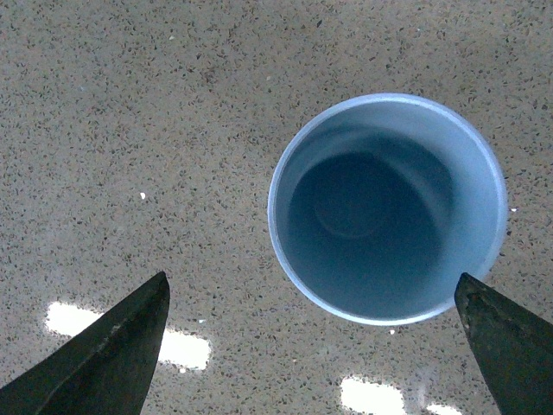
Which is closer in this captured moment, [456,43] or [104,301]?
[456,43]

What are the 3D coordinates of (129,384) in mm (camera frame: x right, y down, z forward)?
(-34, 39, 78)

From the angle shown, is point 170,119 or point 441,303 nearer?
point 441,303

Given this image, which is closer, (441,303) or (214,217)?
(441,303)

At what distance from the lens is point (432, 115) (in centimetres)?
11.3

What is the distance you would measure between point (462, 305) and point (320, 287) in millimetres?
47

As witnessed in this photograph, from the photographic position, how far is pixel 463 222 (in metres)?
0.129

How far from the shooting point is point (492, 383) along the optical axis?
85 mm

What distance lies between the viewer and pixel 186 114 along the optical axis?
222 millimetres

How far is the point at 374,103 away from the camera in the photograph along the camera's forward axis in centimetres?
11.2

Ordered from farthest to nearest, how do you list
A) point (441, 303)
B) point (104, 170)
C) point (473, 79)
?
point (104, 170) → point (473, 79) → point (441, 303)

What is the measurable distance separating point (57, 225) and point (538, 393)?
0.263 m

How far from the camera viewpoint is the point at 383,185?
0.210 meters

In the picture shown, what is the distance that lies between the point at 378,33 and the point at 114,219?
8.16 inches

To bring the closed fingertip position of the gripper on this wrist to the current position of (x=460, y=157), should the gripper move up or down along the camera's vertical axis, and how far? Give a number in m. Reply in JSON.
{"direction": "up", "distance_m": 0.041}

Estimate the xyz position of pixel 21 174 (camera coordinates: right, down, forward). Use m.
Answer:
(-0.176, -0.026, 0.235)

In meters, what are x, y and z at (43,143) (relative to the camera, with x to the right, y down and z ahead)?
(-0.159, -0.047, 0.233)

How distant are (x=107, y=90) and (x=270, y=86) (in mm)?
109

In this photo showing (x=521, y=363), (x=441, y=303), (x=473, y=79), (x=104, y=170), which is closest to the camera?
(x=521, y=363)

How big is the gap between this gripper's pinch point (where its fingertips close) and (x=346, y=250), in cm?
10.2

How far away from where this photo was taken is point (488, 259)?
4.39 inches

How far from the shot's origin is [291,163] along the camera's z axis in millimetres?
120

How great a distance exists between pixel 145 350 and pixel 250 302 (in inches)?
5.60

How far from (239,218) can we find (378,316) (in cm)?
12.5

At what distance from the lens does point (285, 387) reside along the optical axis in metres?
0.224

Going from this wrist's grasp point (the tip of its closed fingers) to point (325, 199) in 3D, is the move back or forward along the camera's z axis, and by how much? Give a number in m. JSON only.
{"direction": "forward", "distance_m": 0.113}

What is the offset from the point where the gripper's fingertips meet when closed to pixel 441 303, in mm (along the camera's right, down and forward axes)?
(45, 9, 10)
